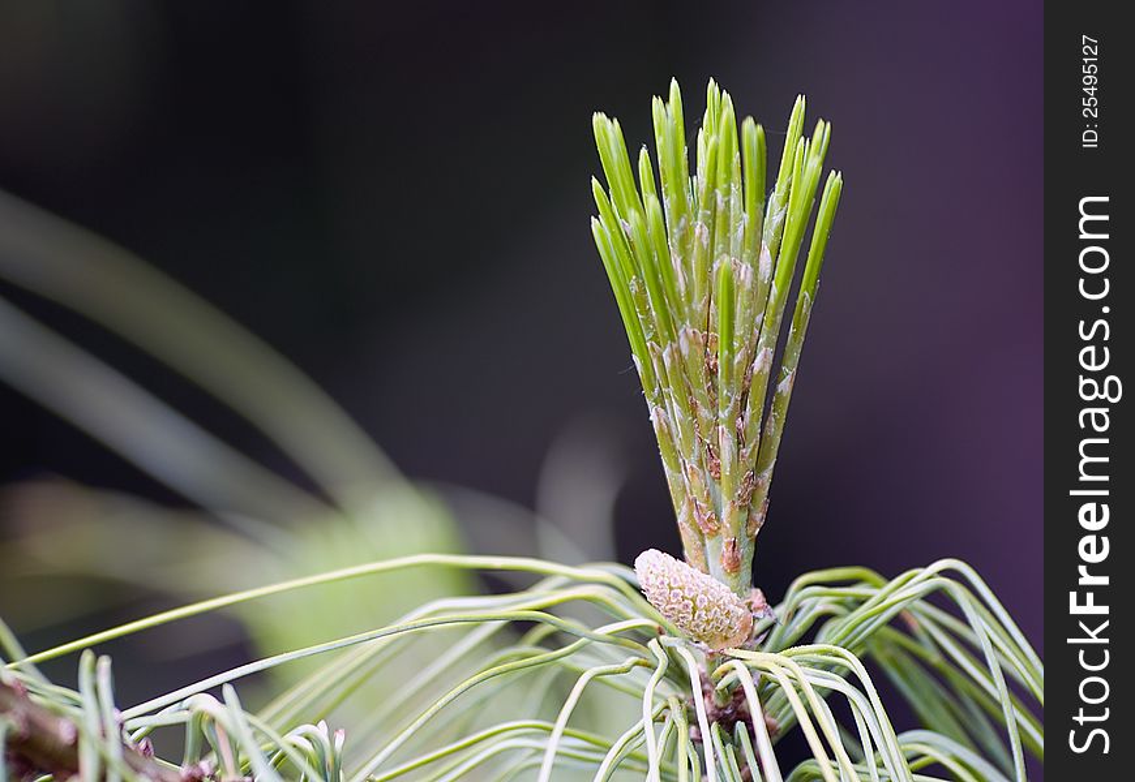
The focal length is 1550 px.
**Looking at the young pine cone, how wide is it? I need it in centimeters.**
0.9 cm

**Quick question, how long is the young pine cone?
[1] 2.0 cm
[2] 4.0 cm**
1

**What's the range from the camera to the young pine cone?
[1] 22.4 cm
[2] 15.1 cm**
1

